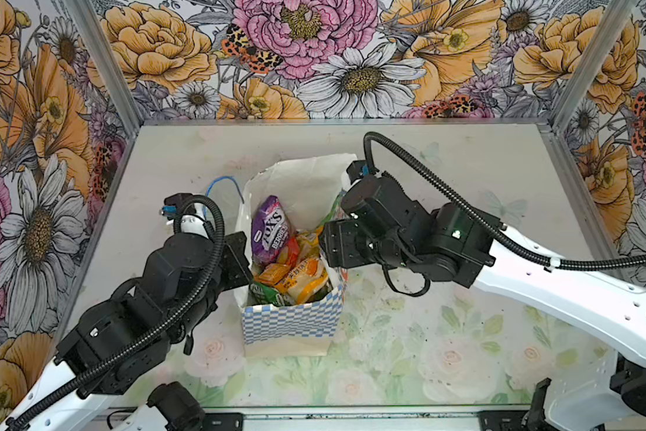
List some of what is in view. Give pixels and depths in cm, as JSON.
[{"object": "small red orange packet", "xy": [293, 251], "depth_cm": 83.2}, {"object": "purple candy bag", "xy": [271, 232], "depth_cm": 88.1}, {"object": "small orange snack packet", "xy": [272, 275], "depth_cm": 80.5}]
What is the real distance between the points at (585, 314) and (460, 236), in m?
0.138
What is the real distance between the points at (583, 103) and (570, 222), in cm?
33.9
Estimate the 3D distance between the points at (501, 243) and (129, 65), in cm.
100.4
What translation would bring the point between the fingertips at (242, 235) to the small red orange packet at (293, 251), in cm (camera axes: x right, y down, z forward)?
6.7, 5.4, 14.5
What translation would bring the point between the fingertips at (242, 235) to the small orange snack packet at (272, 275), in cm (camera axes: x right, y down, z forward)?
3.2, 9.2, 11.7
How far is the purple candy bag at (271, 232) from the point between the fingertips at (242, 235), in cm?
19.6
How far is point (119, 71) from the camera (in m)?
1.111
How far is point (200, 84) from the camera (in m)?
1.165
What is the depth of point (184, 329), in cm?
50.1
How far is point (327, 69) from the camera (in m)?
1.135
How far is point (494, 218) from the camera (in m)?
0.488
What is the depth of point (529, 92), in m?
1.212
